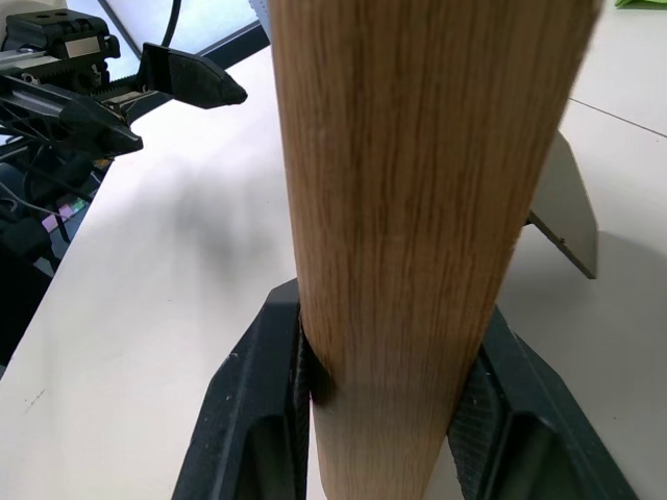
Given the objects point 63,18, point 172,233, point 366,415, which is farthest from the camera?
point 172,233

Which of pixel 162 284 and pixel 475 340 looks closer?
pixel 475 340

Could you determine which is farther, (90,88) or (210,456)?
(90,88)

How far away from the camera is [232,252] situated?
9.87 inches

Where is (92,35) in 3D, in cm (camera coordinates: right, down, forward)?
(-12.2, -11.1, 21.0)

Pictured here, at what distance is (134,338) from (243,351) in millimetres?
189

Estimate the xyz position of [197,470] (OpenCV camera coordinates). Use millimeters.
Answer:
(-18, 30, 55)

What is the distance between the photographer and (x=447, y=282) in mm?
54

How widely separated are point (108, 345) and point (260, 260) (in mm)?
98

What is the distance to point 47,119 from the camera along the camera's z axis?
172 millimetres

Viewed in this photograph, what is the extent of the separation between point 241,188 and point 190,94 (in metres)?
0.093

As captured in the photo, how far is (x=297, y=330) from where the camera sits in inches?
2.73

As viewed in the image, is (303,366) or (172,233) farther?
(172,233)

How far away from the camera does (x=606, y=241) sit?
0.149 metres

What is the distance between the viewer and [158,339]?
218 millimetres

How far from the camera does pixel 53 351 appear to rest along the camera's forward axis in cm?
24.8

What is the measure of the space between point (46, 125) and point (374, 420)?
0.187m

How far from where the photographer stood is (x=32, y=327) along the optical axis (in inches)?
11.05

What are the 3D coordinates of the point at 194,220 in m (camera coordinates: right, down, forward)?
(-0.099, -0.022, 0.305)

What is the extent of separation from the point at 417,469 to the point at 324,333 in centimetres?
4.6

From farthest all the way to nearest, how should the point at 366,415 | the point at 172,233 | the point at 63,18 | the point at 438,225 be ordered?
the point at 172,233
the point at 63,18
the point at 366,415
the point at 438,225

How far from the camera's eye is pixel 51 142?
0.593 ft
